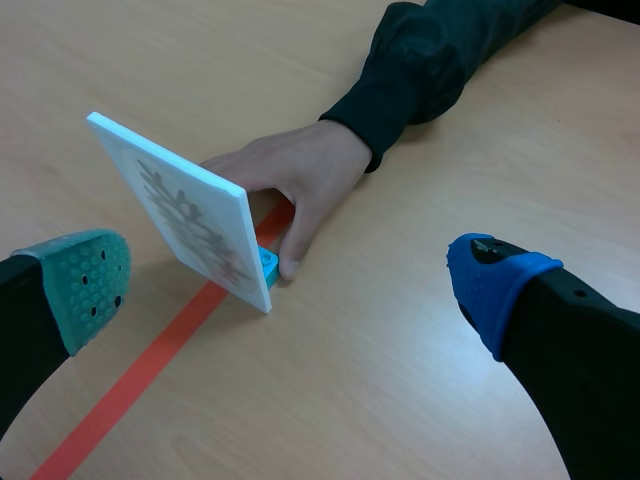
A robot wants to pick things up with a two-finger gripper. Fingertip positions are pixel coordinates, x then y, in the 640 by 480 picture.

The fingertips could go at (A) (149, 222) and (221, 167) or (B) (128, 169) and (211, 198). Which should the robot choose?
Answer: A

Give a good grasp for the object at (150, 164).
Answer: [[138, 228], [207, 150]]

